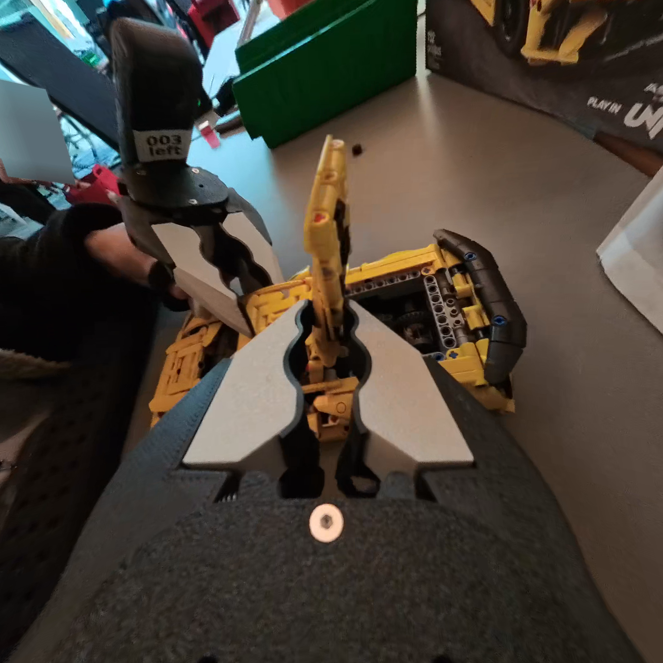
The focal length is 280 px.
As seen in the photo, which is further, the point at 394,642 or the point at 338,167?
the point at 338,167

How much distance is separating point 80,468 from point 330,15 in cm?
76.7

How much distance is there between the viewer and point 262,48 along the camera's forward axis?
0.519 metres

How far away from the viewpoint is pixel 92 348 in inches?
12.93

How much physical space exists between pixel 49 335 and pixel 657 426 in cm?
56.1

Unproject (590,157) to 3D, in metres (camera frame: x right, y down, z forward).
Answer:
(0.231, -0.156, 0.249)

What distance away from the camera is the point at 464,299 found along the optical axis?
16.9 cm

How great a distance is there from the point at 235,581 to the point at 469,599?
3.5 cm

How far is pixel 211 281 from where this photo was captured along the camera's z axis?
0.599ft

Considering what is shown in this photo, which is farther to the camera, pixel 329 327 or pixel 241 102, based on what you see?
pixel 241 102

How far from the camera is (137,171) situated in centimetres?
20.8

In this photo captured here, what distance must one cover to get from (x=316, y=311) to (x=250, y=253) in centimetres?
11.3

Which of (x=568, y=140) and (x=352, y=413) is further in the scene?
(x=568, y=140)

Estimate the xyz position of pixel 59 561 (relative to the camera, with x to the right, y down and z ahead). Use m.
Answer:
(-0.202, 0.171, 0.207)

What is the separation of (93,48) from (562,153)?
209.43 inches

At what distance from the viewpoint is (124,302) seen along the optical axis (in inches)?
13.94

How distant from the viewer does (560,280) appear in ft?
0.666

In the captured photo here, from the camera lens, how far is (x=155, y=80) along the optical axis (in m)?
0.163

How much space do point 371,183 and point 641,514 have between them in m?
0.353

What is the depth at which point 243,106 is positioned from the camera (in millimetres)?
424

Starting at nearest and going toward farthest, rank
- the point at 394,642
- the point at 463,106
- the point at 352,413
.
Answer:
the point at 394,642
the point at 352,413
the point at 463,106

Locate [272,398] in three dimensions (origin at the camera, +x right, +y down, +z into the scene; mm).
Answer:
(-17, 19, 80)

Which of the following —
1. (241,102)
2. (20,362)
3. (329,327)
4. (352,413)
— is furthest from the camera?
(241,102)
